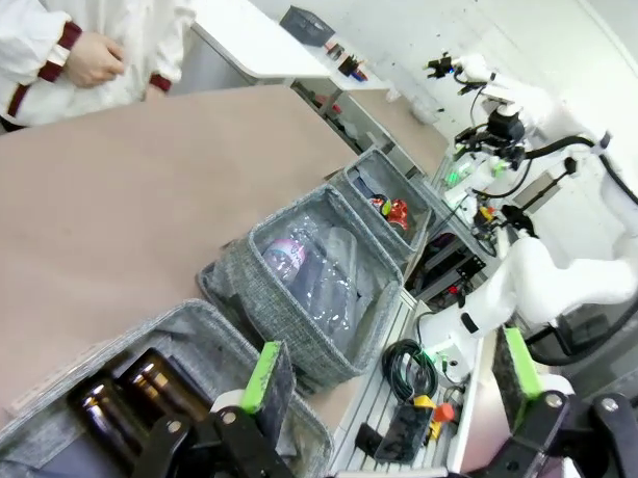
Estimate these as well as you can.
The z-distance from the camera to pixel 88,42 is 0.45 m.
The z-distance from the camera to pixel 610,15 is 1.75 m.
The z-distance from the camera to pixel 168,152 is 0.57 m.
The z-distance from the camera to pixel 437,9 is 2.32 m.
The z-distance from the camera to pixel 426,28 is 2.41 m.
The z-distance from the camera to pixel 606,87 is 1.98 m.
